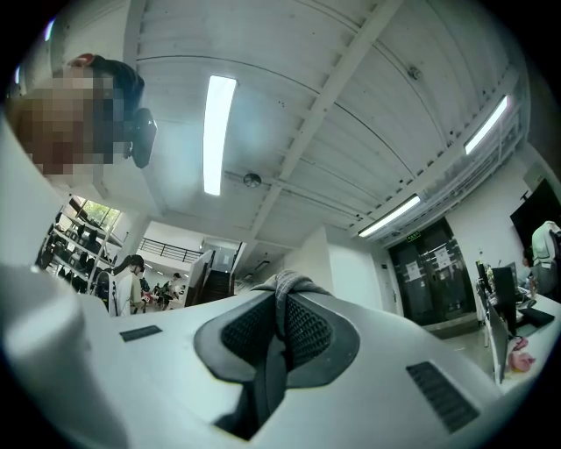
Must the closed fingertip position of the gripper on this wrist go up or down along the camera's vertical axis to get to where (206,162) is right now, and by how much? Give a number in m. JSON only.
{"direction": "up", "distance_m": 0.664}

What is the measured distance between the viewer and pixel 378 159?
1440 mm

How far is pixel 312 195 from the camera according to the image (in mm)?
2104

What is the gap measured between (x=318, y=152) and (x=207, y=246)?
843.9cm

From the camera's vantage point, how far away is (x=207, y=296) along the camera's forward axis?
537.0 centimetres

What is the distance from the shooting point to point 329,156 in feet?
4.936

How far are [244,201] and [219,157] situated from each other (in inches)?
45.64

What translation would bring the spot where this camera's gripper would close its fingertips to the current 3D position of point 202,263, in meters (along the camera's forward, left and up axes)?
(5.208, 3.406, -1.711)

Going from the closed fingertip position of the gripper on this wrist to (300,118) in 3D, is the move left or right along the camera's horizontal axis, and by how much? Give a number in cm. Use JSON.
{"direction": "right", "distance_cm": 23.3}

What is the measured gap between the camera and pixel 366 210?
235.4cm

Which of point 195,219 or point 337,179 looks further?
point 195,219

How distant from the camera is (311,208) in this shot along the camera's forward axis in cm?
236.4

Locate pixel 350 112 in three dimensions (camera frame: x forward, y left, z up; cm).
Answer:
(103.5, -74.6, 116.0)

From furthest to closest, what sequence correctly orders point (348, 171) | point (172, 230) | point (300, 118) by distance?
point (172, 230) > point (348, 171) > point (300, 118)

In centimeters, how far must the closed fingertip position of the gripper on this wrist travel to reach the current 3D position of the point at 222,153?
130.2

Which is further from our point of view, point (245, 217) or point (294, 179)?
point (245, 217)

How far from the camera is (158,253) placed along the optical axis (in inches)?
254.56

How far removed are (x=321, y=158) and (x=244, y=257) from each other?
11.331ft

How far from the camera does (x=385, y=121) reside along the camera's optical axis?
3.352 ft

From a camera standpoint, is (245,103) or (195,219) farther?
(195,219)

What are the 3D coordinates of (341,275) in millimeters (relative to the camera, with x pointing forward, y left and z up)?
(2191, -1146, -944)

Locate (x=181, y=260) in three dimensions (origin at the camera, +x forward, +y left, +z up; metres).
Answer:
(7.037, 6.014, -2.242)

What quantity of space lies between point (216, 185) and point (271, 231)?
190.2cm

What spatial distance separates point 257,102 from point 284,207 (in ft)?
5.410

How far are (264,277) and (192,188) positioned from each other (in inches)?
186.62

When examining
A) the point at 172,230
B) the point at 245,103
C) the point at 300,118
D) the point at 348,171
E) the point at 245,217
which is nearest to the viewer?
the point at 245,103

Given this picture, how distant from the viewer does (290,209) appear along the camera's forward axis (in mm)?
2401
